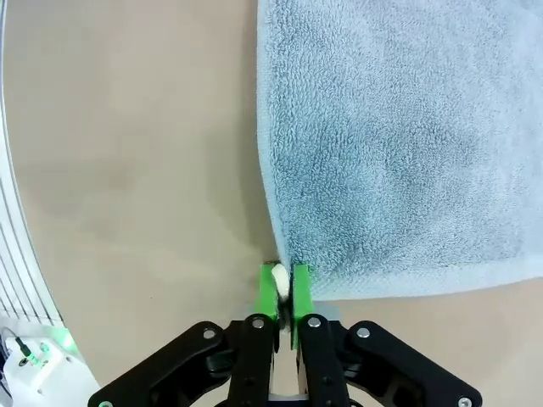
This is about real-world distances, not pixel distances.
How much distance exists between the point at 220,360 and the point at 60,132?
0.136 metres

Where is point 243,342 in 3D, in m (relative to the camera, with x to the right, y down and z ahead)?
(-0.010, 0.042, 0.092)

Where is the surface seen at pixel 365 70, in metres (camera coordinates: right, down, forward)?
(0.040, -0.062, 0.121)

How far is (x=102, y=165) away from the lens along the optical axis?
5.37 inches

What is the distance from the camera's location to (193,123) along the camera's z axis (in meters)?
0.130

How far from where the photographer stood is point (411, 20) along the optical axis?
0.111m

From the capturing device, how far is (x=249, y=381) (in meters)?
0.077

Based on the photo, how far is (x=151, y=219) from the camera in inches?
5.75

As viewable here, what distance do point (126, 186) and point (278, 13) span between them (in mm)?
108

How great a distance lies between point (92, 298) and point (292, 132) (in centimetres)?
15.5

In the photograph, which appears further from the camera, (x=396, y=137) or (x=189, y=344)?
(x=396, y=137)

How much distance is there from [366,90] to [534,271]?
0.175 metres

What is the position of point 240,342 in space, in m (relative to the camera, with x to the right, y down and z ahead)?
(-0.011, 0.043, 0.093)

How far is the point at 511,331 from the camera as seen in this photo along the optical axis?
0.175 meters

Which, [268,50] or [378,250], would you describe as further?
[378,250]

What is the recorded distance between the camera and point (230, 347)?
96 millimetres

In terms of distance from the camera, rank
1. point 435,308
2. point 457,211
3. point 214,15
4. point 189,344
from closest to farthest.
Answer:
point 189,344 → point 214,15 → point 457,211 → point 435,308

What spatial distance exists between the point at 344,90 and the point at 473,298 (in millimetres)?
151

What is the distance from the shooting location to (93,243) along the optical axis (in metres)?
0.152

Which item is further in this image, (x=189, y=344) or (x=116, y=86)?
(x=116, y=86)

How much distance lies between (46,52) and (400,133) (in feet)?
0.610

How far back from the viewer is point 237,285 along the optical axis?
15.8 cm

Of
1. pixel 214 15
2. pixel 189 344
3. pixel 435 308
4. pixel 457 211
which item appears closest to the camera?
pixel 189 344
